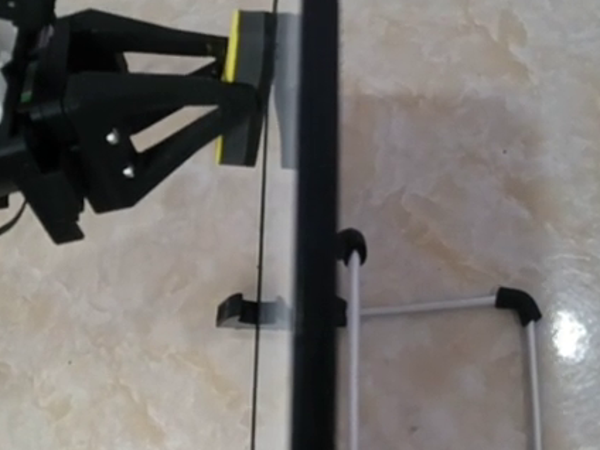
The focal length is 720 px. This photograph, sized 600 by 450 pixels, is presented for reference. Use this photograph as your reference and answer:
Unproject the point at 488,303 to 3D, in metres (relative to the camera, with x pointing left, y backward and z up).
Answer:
(-0.097, -0.363, -0.040)

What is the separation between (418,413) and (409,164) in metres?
0.14

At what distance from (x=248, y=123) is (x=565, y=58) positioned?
19.4 centimetres

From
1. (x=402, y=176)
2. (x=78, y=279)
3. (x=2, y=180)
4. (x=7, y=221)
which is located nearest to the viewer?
(x=2, y=180)

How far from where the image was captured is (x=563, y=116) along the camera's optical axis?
1.247 feet

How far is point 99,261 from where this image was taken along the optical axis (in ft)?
1.55

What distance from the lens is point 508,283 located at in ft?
1.19

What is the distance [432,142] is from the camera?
1.333 ft

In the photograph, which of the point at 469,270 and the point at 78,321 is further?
the point at 78,321

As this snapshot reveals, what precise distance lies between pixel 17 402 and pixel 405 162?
30.1 cm

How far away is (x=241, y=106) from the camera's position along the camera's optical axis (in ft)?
1.01

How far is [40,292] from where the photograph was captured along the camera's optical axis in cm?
48.5

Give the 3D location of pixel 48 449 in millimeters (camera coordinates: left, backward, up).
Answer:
(163, -440, -145)

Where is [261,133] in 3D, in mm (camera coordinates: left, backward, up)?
(18, -324, 41)

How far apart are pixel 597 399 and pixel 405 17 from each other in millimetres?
254

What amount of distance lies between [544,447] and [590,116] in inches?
6.93

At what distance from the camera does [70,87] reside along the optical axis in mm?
281

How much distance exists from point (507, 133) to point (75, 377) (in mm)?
305

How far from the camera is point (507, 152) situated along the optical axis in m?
0.39

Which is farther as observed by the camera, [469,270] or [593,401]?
[469,270]

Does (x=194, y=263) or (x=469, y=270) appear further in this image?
(x=194, y=263)

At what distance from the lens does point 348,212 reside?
412mm

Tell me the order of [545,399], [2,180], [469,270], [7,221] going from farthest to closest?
[7,221]
[469,270]
[545,399]
[2,180]
